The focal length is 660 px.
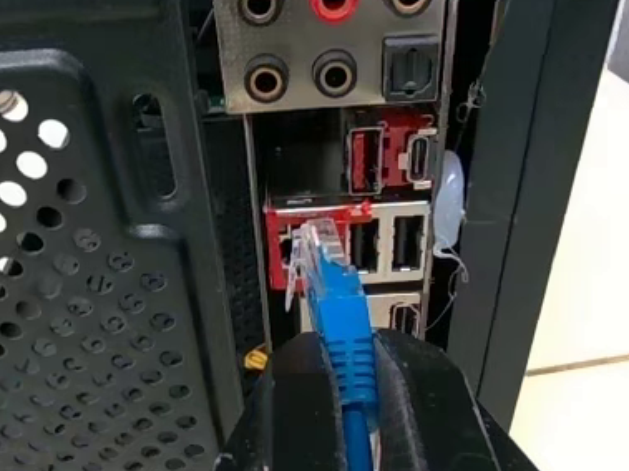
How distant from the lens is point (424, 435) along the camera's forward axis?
2.65 inches

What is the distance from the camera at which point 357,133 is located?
12.1 cm

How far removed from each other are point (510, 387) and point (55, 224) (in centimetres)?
11.1

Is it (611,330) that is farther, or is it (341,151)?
(611,330)

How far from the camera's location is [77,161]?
0.112 meters

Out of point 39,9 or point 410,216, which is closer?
point 39,9

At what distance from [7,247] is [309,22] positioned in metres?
0.068

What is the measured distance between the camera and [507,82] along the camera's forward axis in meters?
0.116

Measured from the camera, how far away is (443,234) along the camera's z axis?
0.132 m

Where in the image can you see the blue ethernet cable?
(342, 330)

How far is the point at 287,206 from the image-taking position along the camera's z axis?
127 mm

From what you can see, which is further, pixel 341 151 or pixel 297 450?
pixel 341 151

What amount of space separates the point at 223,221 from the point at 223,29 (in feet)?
0.120

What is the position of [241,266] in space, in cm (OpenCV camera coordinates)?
(-1.5, 0.6, 13.2)

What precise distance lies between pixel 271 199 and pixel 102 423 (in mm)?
71

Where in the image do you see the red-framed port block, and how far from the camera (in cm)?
[357, 211], 12.9 cm

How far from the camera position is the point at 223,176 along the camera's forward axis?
4.84 inches

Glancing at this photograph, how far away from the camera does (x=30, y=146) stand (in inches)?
4.32

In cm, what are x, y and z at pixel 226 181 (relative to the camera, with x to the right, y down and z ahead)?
(-1.7, -1.0, 12.4)
